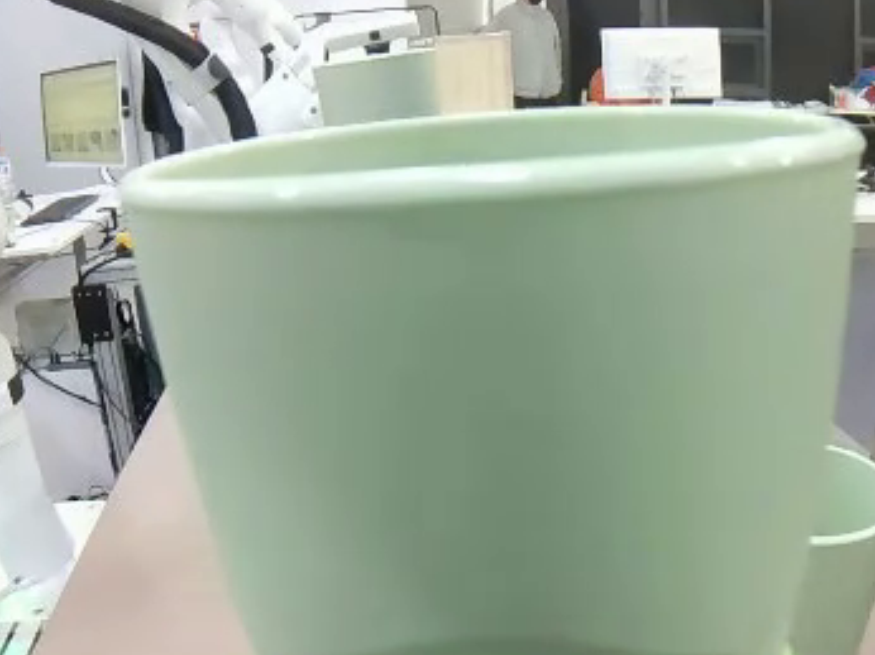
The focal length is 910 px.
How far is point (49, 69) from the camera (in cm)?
312.1
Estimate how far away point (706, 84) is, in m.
4.875
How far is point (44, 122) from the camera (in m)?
3.093
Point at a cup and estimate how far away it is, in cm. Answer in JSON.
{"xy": [501, 367], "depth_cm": 6.9}
